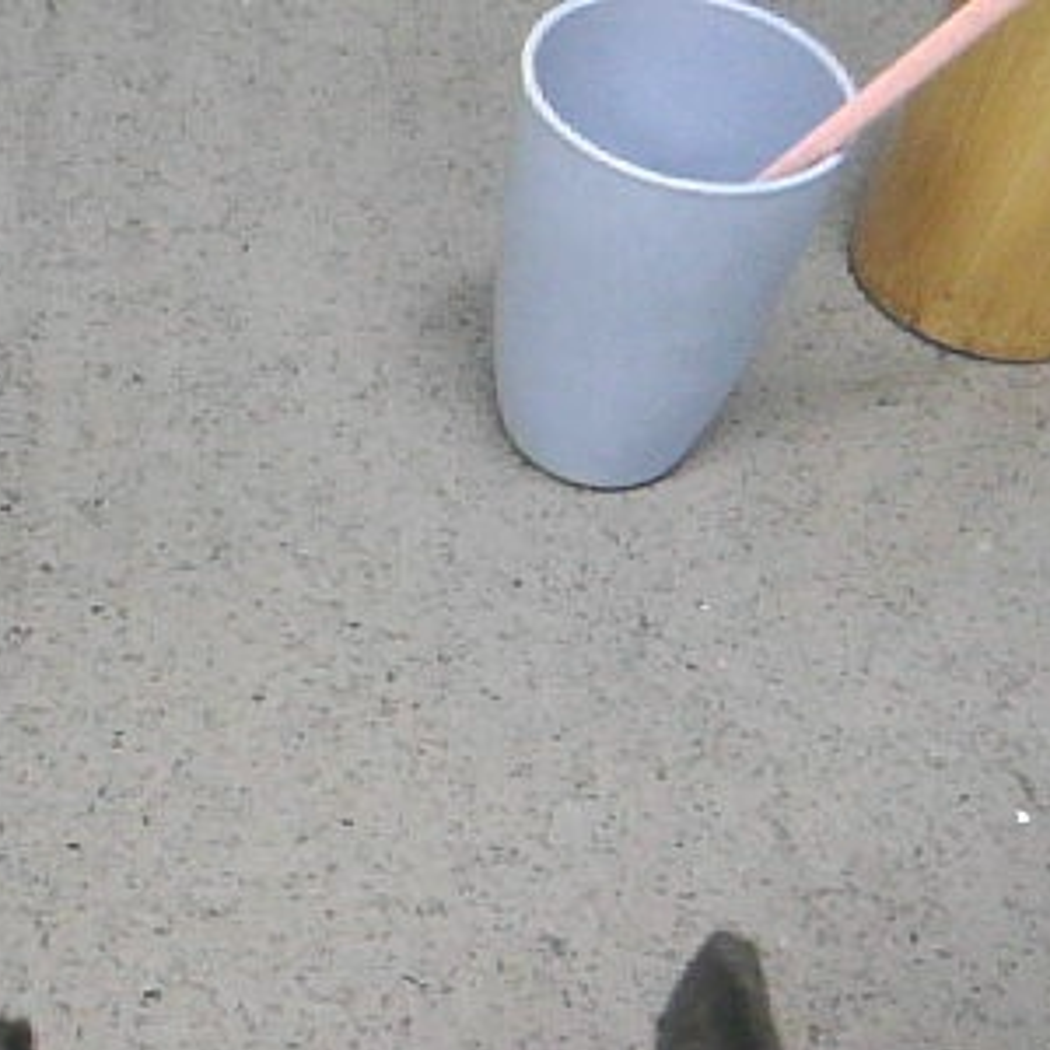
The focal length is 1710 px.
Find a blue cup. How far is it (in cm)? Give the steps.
Location: (652, 253)
Edge pixels: (506, 225), (794, 259)
Span in pixels = sqrt((794 - 506)**2 + (259 - 225)**2) = 290 px
Physical span ~ 6.7 cm
Distance from the camera = focal length * physical span / span in pixels = 1710 * 6.7 / 290 = 39.5 cm
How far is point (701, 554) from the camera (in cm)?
45.1
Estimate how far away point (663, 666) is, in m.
0.427
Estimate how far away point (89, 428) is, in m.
0.454
